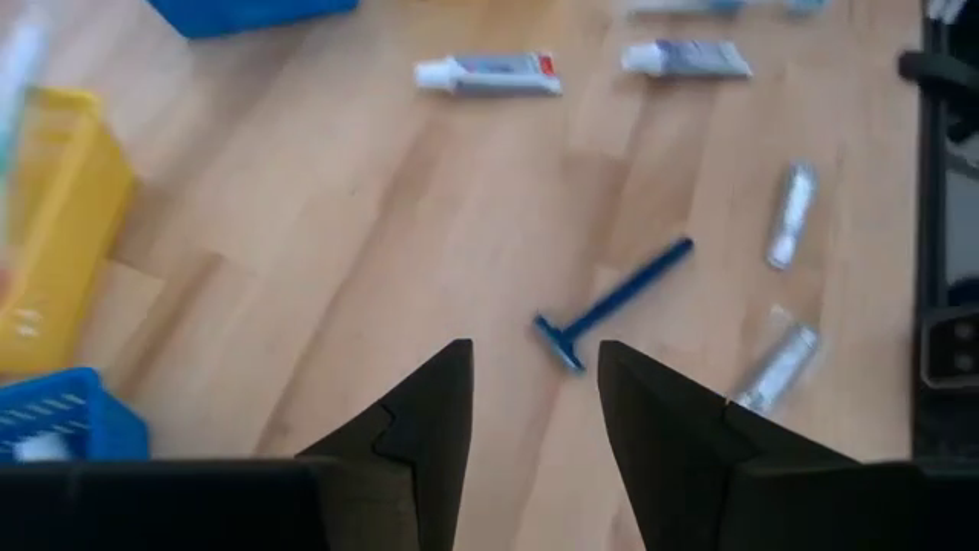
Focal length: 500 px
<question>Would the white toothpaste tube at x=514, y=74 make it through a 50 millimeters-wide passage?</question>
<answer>Yes</answer>
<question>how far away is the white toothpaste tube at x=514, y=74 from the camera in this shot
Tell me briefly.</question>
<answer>Measured from the camera, the white toothpaste tube at x=514, y=74 is 33.9 centimeters away.</answer>
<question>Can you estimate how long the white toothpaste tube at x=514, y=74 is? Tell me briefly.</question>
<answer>At full length, the white toothpaste tube at x=514, y=74 measures close to 9.8 centimeters.</answer>
